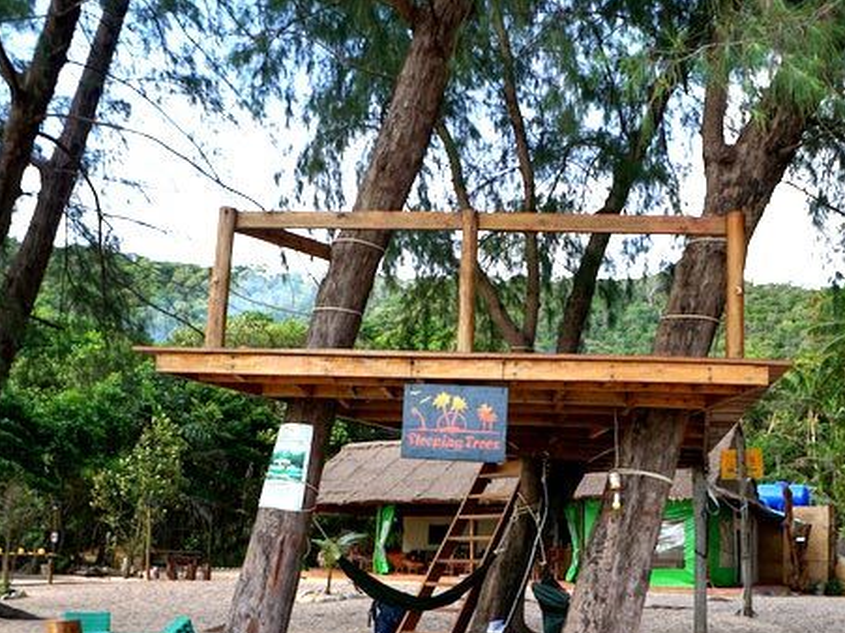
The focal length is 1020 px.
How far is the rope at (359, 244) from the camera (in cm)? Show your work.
Opposite edges: (335, 237), (385, 247)
Real span ≈ 28.3 cm
Span in the image = √((385 − 335)² + (247 − 237)²) = 51 px
Depth = focal length × real span / span in the image = 1020 × 28.3 / 51 = 566.0 cm
